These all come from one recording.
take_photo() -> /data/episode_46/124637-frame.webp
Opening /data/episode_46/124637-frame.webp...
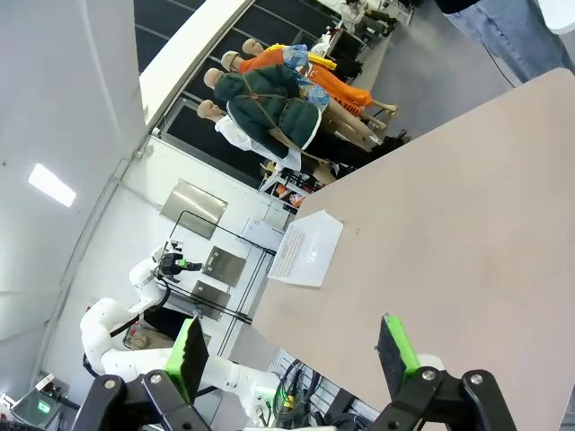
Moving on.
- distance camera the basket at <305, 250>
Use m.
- 1.10 metres
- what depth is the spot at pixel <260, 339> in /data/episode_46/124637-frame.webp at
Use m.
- 3.41 metres
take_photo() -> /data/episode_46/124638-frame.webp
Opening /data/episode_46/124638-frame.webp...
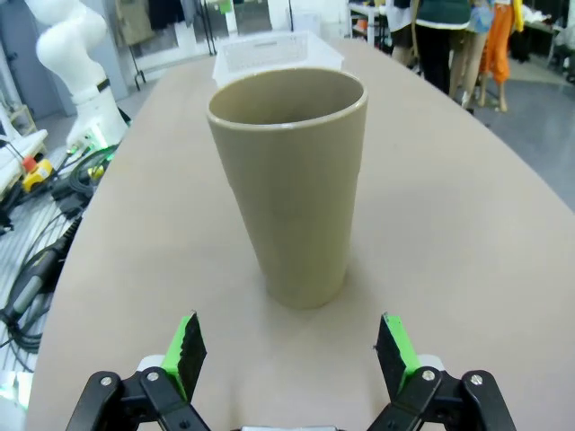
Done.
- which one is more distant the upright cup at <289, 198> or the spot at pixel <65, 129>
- The spot at pixel <65, 129>
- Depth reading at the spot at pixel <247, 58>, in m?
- 0.68 metres
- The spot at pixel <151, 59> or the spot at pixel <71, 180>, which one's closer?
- The spot at pixel <71, 180>
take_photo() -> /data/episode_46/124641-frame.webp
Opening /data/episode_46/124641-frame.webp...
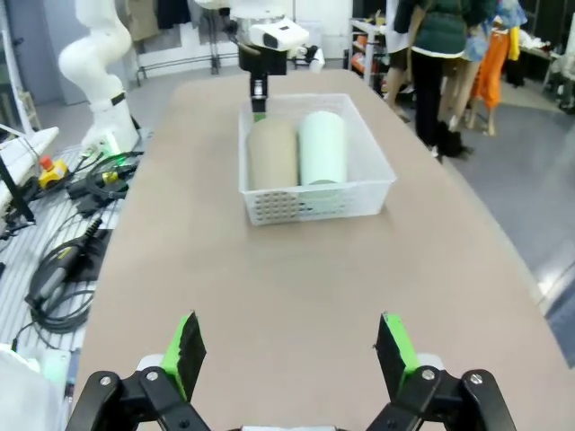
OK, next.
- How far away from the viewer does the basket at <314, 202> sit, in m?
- 0.44 metres
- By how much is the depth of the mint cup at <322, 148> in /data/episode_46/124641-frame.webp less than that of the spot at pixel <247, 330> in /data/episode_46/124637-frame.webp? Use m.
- 3.48 metres
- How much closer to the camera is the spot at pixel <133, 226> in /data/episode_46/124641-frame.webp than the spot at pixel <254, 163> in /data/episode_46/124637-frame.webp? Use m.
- 4.11 metres
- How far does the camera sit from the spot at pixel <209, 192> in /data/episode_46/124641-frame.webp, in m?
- 0.53 metres
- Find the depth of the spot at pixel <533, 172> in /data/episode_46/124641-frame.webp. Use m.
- 2.07 metres
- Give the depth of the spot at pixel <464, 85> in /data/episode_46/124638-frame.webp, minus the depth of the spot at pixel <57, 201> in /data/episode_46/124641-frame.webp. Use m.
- 1.14 metres
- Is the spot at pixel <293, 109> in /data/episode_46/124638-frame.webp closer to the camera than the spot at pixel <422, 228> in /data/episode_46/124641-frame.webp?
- Yes
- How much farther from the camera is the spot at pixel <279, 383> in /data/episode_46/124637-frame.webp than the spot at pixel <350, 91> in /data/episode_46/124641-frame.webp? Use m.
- 0.18 metres
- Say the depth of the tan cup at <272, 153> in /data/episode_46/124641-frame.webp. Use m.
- 0.46 metres
